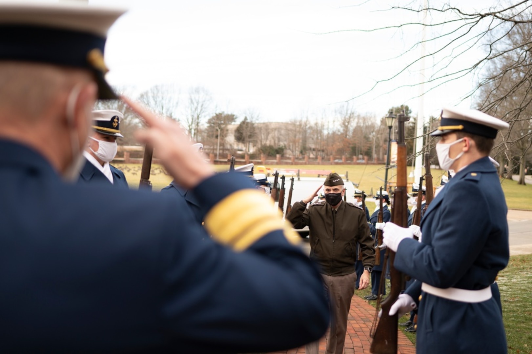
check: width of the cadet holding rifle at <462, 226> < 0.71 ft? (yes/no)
No.
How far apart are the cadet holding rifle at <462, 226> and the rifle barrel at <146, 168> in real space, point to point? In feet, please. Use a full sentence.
The vector from the cadet holding rifle at <462, 226> to the rifle barrel at <146, 168> has a length of 5.8 ft.
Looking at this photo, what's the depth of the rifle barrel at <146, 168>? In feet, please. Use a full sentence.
Along the camera's viewing axis, the rifle barrel at <146, 168> is 13.5 ft out.
